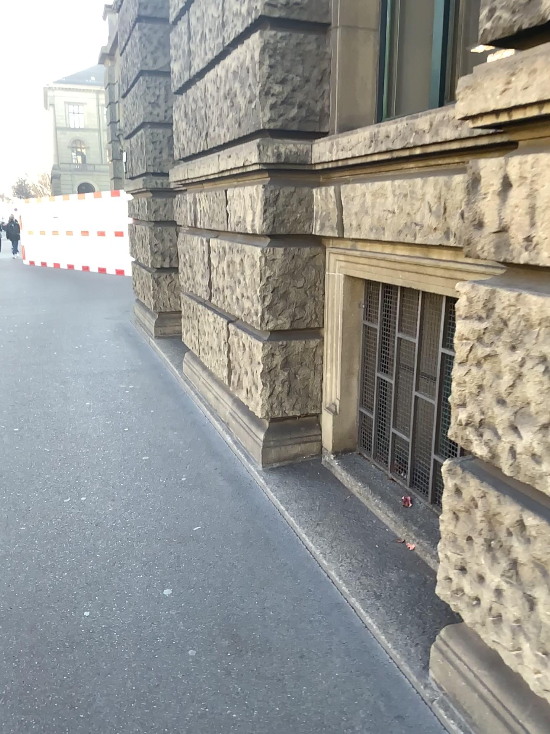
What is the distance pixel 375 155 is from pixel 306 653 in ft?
6.49

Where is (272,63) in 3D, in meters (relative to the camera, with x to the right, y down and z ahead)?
(-0.01, -1.49, 3.06)

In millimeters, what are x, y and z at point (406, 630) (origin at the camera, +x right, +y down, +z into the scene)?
(466, 952, 2129)

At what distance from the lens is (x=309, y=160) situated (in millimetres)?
2996

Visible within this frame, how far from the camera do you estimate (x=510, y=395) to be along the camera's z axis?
1.47 m

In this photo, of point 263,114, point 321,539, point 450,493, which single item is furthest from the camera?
point 263,114

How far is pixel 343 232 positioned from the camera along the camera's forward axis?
2.99 metres

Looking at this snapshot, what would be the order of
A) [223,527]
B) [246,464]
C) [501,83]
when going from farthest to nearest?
[246,464], [223,527], [501,83]

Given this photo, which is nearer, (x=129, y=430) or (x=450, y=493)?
(x=450, y=493)

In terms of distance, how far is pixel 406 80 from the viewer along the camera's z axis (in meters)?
3.07

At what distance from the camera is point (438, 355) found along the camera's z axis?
2.57m

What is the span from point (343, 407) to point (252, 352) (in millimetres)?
606

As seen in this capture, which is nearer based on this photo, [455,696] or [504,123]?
[504,123]

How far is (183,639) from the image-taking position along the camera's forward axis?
2176 mm

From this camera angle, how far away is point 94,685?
1.98 metres

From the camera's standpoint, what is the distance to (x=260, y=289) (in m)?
3.34

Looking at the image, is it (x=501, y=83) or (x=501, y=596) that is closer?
(x=501, y=83)

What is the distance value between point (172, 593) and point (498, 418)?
1.55 m

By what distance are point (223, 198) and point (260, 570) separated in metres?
2.24

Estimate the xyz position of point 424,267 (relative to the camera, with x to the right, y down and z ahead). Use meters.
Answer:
(0.58, -0.36, 2.35)

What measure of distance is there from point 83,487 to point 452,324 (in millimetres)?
2258

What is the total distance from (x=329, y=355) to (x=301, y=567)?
3.92 ft

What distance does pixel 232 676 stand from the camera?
201 centimetres
